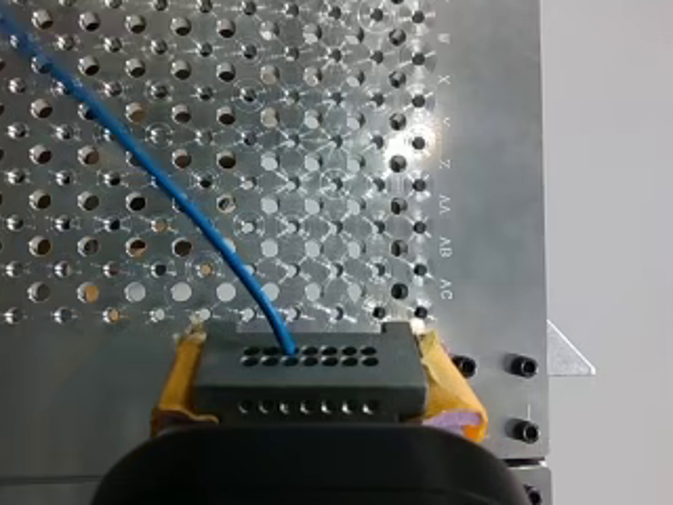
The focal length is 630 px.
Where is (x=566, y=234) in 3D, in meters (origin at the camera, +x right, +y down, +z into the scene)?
(0.117, -0.009, 0.331)

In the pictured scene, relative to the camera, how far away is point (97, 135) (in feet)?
0.91

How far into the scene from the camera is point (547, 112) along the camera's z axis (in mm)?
331

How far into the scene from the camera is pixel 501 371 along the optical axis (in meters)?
0.30

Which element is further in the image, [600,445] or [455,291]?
[600,445]

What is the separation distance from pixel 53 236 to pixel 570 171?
0.827 feet

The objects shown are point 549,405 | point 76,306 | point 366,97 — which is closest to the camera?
point 76,306

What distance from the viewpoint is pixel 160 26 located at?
0.28 m

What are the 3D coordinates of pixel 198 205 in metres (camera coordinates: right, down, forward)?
(-0.062, -0.021, 0.282)

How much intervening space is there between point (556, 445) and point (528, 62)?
0.19 metres

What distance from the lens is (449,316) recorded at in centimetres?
30.0

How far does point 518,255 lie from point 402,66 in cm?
10.5

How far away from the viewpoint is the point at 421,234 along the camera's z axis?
300 mm

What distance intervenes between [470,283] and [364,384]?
7.96 inches

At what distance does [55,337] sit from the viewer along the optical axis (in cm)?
26.6

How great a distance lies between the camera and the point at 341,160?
296 mm

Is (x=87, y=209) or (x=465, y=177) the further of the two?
(x=465, y=177)
